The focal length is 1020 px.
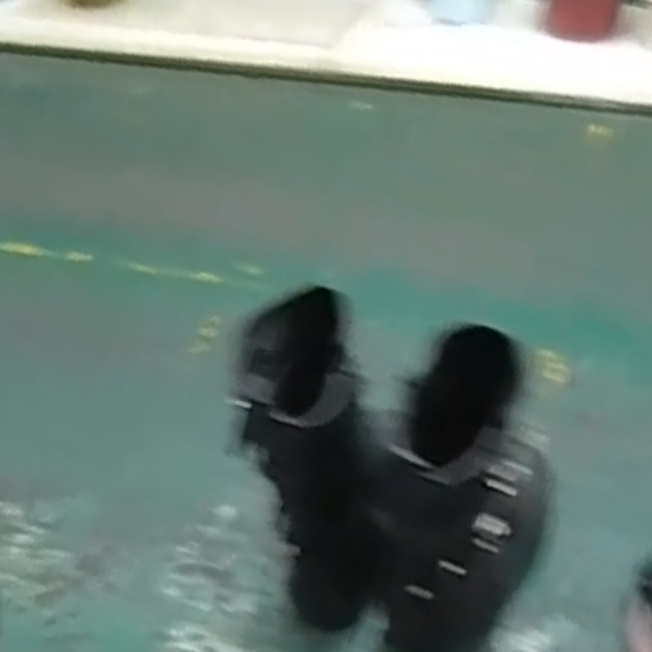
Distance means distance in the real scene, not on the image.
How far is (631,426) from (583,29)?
716 mm

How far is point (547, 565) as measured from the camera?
668 millimetres

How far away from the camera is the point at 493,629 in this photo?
596 mm

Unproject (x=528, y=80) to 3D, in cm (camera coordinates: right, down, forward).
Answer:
(25.7, -31.1, 129.7)

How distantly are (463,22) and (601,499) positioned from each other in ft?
2.562

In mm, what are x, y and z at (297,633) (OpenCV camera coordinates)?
(-17, 180, 600)

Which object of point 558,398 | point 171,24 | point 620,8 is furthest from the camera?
point 171,24

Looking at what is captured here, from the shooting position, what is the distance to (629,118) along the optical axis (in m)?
1.106

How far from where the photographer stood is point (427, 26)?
4.285 ft

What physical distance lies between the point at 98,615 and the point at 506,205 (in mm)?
828

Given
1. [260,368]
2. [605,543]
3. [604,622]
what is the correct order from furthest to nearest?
[605,543] > [604,622] > [260,368]

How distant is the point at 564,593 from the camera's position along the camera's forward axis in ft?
2.144

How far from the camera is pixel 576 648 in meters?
0.563

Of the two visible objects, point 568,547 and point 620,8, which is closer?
point 568,547

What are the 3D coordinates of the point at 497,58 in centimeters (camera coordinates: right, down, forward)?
(21.8, -33.9, 129.4)

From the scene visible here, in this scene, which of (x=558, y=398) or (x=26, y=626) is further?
(x=558, y=398)

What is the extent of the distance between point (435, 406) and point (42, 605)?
0.287 metres

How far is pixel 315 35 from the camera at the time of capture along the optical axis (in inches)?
54.63

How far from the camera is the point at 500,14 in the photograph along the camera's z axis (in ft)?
4.275

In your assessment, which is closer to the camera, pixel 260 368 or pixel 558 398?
pixel 260 368

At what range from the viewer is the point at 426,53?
4.277 feet

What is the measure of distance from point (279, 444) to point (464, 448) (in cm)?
10.3

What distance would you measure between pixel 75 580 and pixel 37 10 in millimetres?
1057
